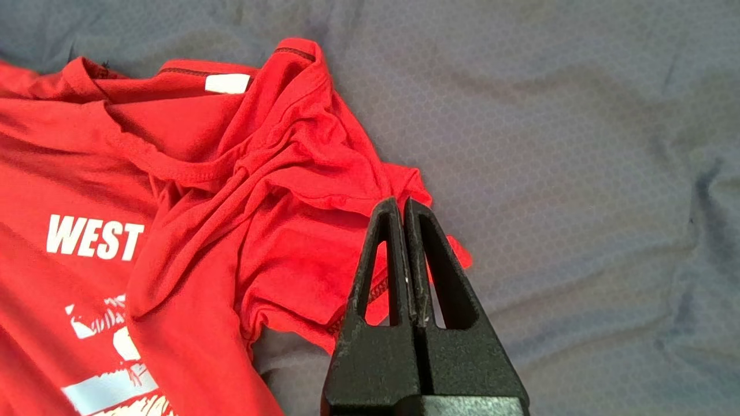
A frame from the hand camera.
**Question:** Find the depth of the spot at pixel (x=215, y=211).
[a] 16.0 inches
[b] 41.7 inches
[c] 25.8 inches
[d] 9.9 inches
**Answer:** [d]

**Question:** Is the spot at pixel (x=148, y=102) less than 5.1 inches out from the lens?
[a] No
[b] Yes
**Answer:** [a]

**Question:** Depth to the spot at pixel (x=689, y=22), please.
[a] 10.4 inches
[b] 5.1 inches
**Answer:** [a]

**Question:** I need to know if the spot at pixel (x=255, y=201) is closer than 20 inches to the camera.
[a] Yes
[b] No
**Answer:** [a]

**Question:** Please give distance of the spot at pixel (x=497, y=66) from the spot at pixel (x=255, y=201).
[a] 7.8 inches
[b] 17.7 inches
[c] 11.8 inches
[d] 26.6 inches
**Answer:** [a]

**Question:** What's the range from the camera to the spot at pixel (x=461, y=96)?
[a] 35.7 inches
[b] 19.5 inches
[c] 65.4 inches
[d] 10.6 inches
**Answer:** [d]

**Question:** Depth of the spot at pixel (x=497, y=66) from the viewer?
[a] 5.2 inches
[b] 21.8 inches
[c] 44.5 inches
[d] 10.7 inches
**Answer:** [d]

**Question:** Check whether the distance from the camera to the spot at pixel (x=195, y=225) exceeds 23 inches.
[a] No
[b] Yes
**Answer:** [a]

